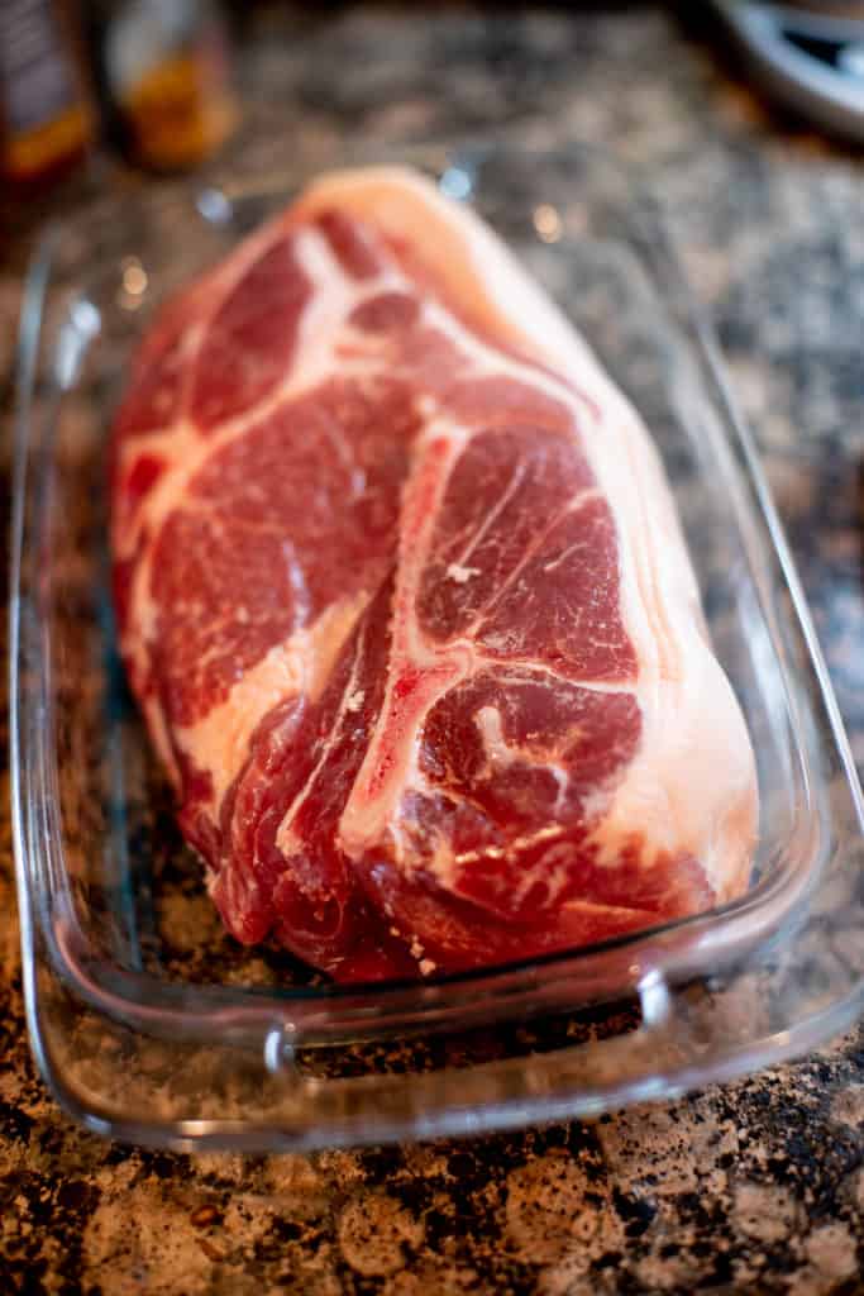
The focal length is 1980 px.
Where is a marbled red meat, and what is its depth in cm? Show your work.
Position in the image: (418, 605)
Edge pixels: (275, 223), (547, 949)
Apparent size = √((547 - 275)² + (949 - 223)²) = 775 px
Real size ≈ 18.0 cm
Depth = focal length · real size / apparent size = 1980 · 18.0 / 775 = 46.0 cm
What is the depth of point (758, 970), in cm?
41.7
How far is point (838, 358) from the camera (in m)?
0.577
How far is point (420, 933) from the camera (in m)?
0.417
